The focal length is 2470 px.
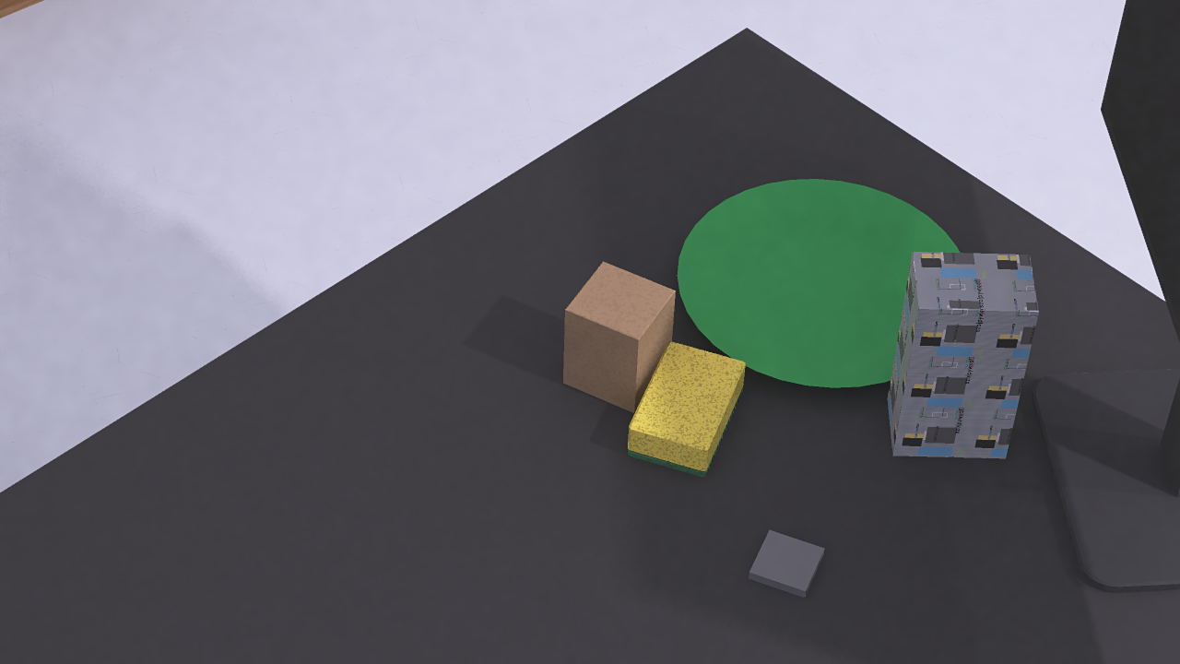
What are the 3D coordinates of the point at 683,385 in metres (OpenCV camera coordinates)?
(0.075, 0.043, 1.965)

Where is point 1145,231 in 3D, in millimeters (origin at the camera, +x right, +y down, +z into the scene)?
(440, -80, 1952)

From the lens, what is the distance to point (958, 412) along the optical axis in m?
1.927

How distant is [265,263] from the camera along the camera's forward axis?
3.289 meters

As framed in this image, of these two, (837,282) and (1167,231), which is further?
(837,282)

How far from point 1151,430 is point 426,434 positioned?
1.909 feet

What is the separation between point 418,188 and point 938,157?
4.285 ft

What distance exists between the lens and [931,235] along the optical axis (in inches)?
83.28

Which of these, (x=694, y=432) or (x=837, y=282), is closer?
(x=694, y=432)

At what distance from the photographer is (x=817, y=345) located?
6.702 feet

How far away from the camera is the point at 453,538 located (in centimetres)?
189.7

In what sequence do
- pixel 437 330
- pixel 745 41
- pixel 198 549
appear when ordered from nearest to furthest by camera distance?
pixel 198 549
pixel 437 330
pixel 745 41

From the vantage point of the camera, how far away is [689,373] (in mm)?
1974

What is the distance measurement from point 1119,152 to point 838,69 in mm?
1601

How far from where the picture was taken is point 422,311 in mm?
2063

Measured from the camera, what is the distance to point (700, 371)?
1.977 m

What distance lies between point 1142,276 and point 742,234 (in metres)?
1.342
